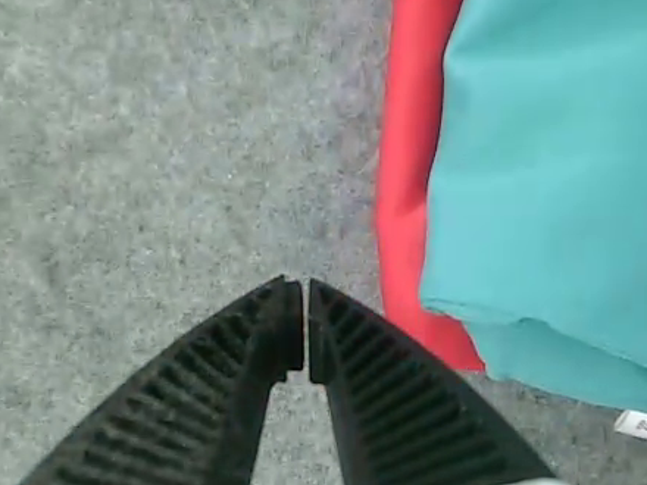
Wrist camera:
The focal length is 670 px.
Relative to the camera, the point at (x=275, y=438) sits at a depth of 8.1 inches.
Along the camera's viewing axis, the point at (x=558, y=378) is 5.8 inches out.
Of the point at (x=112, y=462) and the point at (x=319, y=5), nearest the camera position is the point at (x=112, y=462).
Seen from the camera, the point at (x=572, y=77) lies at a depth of 5.8 inches.
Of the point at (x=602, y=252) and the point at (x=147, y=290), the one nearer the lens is the point at (x=602, y=252).
